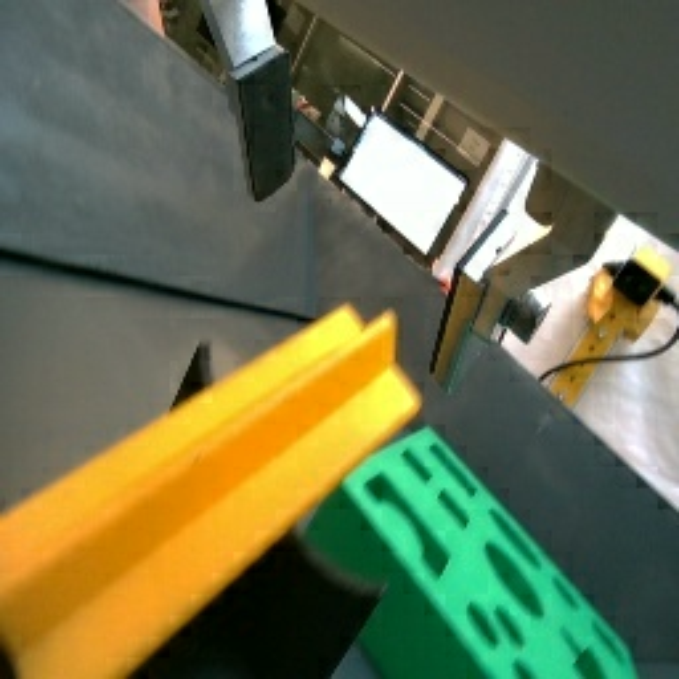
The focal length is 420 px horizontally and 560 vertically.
Give me the depth of point 383,176. 2489 mm
I'd like the distance from the camera to point 213,247. 460 mm
I need to know which of point 332,372 and point 648,470 is farther from the camera. Point 648,470
the depth at point 494,465? 537 mm
Given point 669,356 and point 86,298, return the one farther from the camera. Point 669,356
